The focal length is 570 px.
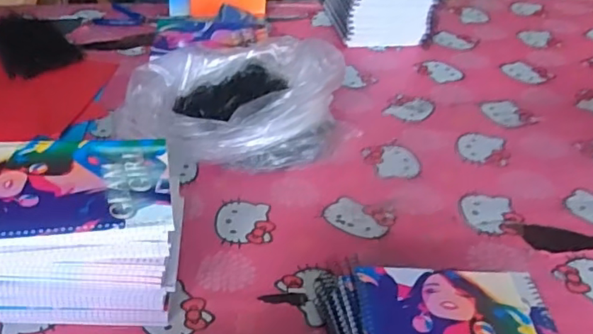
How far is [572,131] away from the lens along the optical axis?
0.981 meters

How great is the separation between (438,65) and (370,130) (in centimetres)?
29.3

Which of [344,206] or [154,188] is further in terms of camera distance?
[344,206]

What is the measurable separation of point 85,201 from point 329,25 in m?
0.892

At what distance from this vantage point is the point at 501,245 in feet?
2.413

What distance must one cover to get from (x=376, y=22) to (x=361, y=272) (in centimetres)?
71.7

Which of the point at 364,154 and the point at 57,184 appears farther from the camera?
the point at 364,154

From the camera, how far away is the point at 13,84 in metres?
0.949

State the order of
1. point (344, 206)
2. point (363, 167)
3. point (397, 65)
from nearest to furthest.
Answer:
1. point (344, 206)
2. point (363, 167)
3. point (397, 65)

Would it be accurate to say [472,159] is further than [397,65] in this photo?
No

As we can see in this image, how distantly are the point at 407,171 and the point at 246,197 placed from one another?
247mm

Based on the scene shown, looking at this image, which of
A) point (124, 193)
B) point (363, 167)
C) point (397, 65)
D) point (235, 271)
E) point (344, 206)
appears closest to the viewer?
point (124, 193)

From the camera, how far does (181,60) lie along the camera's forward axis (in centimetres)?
90.4

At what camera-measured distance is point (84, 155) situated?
56.2 centimetres

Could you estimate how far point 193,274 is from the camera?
0.635 meters

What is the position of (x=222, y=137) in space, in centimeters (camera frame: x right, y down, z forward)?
(-10.1, -4.0, 76.7)

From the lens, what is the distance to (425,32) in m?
1.190

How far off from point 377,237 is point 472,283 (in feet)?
0.593

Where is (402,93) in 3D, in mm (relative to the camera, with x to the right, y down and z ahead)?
(178, -126, 1051)

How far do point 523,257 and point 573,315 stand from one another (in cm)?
8.4

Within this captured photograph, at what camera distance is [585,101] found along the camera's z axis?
3.586ft

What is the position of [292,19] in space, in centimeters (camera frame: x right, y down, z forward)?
(-1.4, -32.4, 130.2)

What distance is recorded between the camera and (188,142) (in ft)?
2.535
